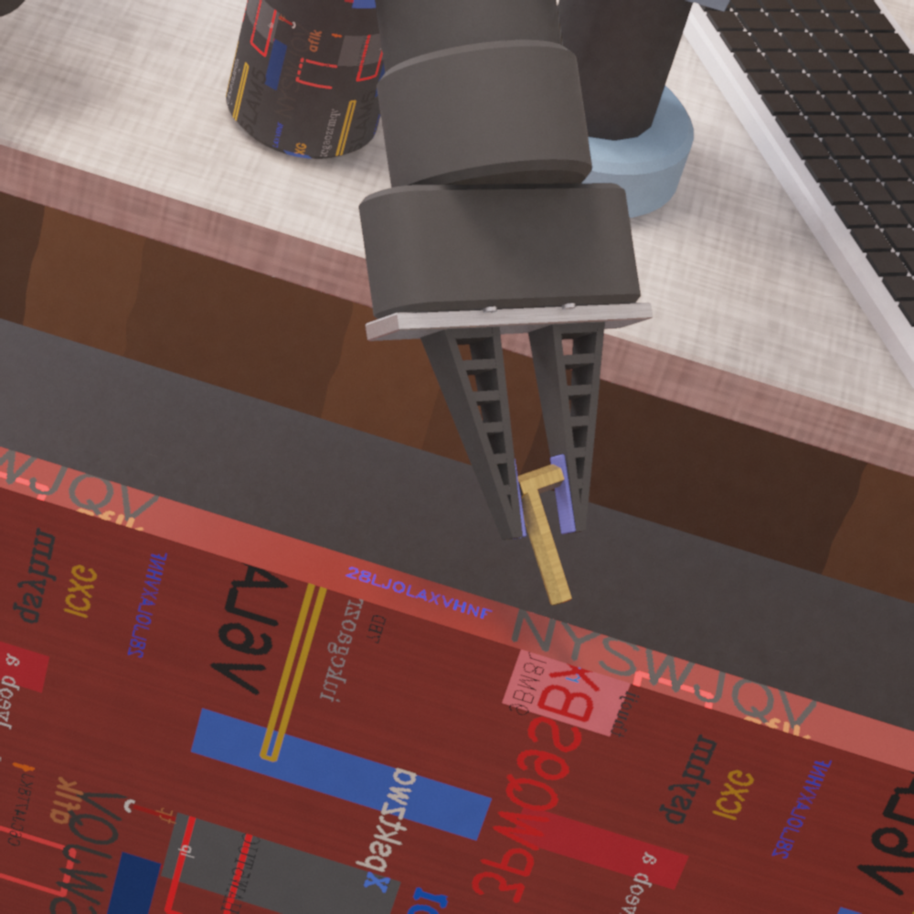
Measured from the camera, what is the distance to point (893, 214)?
1497mm

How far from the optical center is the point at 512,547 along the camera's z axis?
7.430ft

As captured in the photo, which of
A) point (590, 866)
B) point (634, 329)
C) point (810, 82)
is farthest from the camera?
point (810, 82)

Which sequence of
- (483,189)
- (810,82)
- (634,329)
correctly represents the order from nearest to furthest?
(483,189) → (634,329) → (810,82)

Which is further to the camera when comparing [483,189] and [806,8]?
[806,8]

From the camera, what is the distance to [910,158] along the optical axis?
5.057 ft

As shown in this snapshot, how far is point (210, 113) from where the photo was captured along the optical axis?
1.45 metres

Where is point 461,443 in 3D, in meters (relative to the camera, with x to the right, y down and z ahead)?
(0.003, -0.010, 2.315)

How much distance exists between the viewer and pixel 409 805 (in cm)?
108.7

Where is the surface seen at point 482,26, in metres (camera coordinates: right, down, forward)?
(0.009, -0.146, 1.007)

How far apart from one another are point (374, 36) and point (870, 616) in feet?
3.37

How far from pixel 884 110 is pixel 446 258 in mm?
628

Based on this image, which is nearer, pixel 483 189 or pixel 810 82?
pixel 483 189

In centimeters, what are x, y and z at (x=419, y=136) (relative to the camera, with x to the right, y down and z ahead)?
(-1.3, -10.9, 100.8)

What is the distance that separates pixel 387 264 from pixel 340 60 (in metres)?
0.42

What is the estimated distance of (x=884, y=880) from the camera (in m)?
1.06

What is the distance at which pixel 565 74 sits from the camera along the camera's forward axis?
101.7 centimetres

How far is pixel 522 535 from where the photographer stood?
1013mm

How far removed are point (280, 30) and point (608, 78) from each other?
16.0 centimetres

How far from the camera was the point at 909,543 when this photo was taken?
229.2cm

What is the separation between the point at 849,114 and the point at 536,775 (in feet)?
1.99

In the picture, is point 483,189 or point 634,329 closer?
point 483,189

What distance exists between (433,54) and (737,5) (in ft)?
2.10
